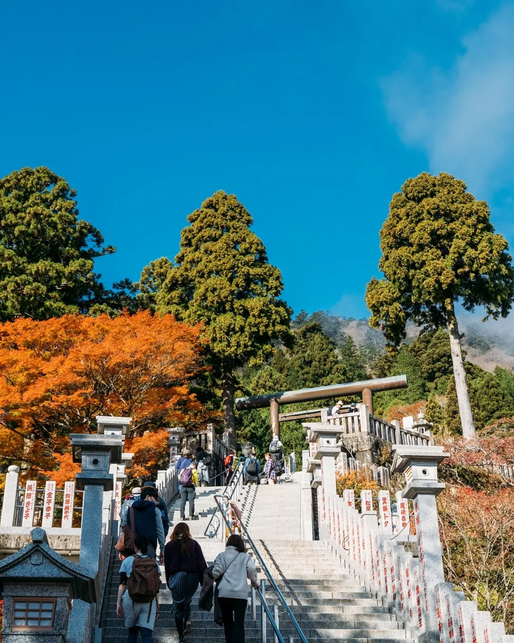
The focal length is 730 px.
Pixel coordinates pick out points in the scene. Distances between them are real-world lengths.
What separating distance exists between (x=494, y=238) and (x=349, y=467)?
36.6 ft

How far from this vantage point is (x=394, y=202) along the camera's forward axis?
96.9 ft

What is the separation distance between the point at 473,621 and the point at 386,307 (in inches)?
840

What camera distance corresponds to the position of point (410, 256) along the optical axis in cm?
2758

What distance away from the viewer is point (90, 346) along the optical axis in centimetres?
2117

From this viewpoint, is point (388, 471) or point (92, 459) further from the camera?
point (388, 471)

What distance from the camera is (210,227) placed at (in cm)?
3288

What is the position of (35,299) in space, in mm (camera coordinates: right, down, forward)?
(-8519, -851, 27922)

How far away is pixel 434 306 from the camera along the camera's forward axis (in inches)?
1114

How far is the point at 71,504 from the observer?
12.3m

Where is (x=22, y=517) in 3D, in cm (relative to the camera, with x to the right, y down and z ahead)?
(-418, 349, 1296)

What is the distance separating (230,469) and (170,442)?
98.4 inches

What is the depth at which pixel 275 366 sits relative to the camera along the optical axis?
181 ft

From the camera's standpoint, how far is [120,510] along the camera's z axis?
41.6 ft

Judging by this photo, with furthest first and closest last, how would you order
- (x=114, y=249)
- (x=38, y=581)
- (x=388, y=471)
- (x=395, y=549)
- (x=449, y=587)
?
(x=114, y=249), (x=388, y=471), (x=395, y=549), (x=449, y=587), (x=38, y=581)

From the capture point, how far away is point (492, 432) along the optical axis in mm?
27812

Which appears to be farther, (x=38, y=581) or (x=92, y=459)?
(x=92, y=459)

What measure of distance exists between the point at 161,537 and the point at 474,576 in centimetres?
738

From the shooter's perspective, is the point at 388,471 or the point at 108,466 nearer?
the point at 108,466

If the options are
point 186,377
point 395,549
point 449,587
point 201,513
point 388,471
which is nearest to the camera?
point 449,587

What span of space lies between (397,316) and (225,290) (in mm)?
7169

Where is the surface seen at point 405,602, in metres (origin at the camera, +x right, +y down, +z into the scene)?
(1.94, 3.65, 9.45)

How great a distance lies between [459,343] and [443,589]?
1924cm
